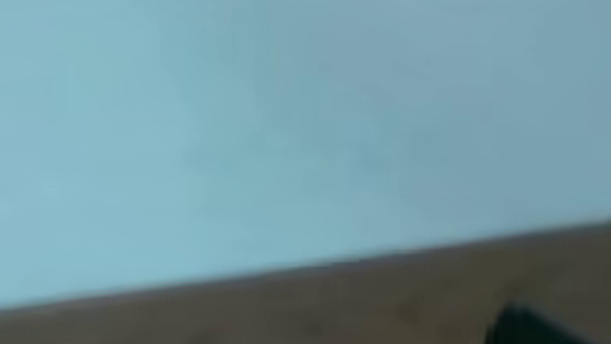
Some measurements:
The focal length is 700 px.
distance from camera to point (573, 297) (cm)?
about 75.6 cm
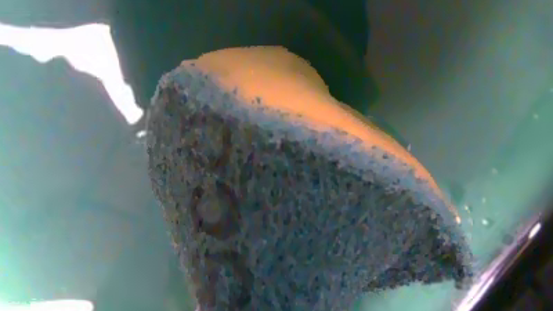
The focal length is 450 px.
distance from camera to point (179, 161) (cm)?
about 6.7 cm
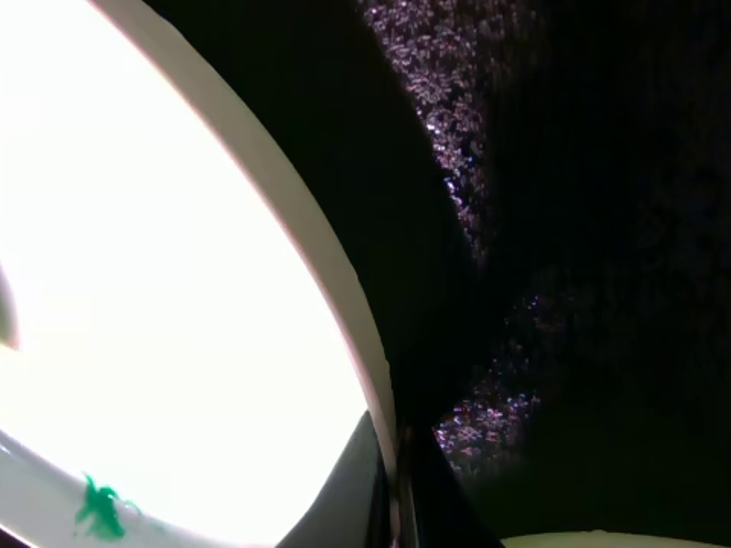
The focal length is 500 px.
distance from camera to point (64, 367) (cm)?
about 13.7 cm
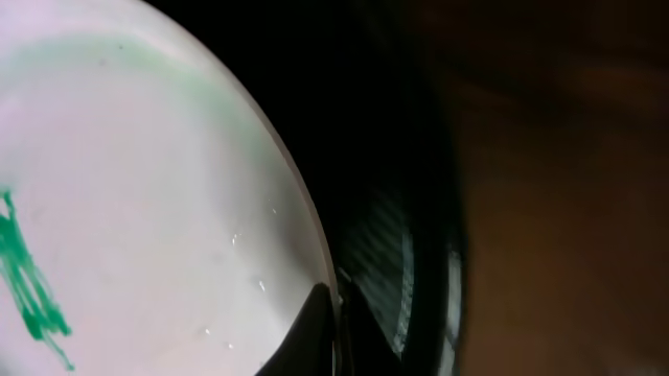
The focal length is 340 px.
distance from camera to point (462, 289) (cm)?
about 13.8 cm
